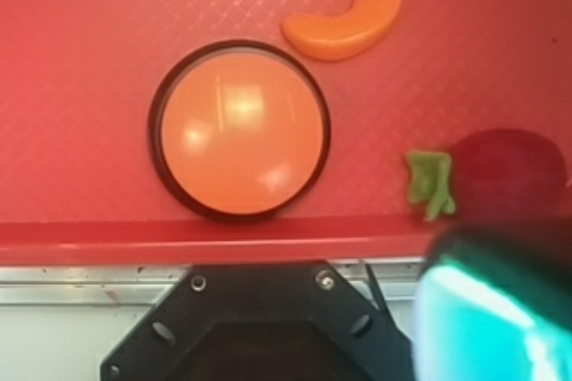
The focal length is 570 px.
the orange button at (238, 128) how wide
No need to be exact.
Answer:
The orange button at (238, 128): about 8 centimeters.
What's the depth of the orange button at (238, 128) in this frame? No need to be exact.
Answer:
24 centimeters or so.
